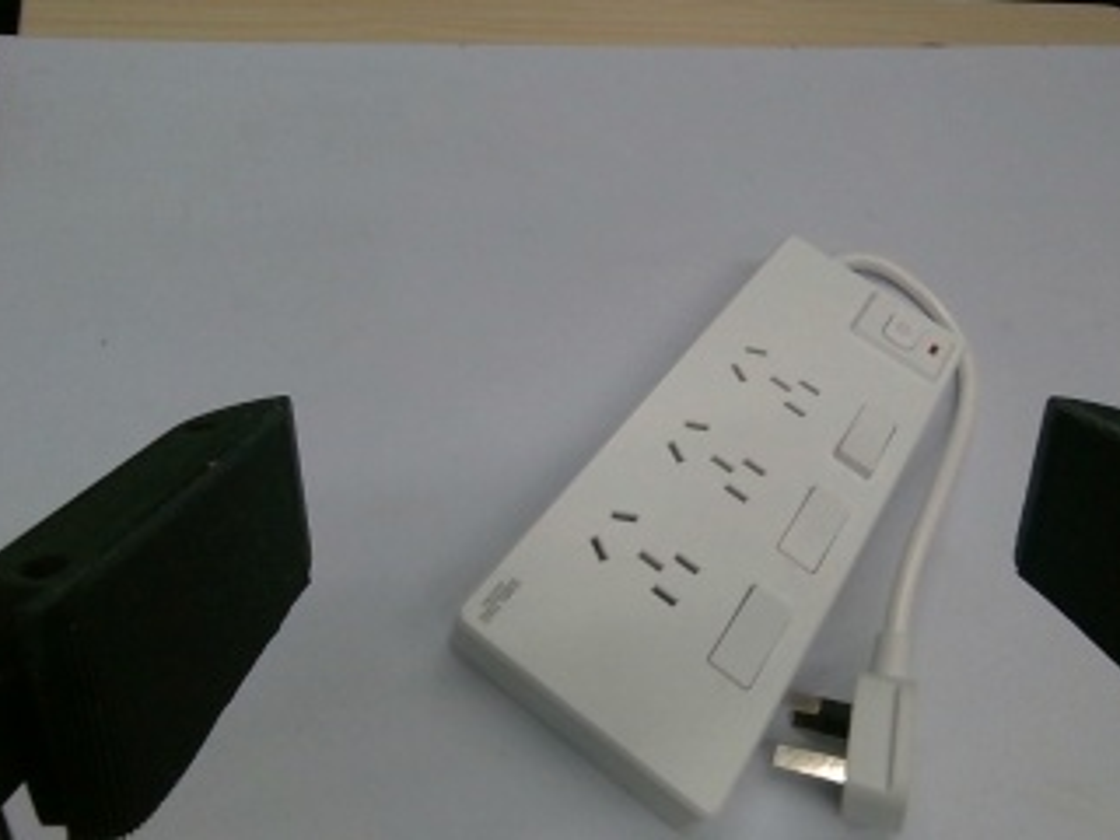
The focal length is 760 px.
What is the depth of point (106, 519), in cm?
6.5
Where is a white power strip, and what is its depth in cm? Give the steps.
Position in the image: (722, 519)
Edges: (624, 423), (838, 587)
Span in pixels = sqrt((838 - 624)^2 + (587 - 423)^2) = 270 px
True span ≈ 8.4 cm
Depth = focal length * true span / span in pixels = 760 * 8.4 / 270 = 23.6 cm
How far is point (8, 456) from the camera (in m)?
0.228
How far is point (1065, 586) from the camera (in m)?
0.088
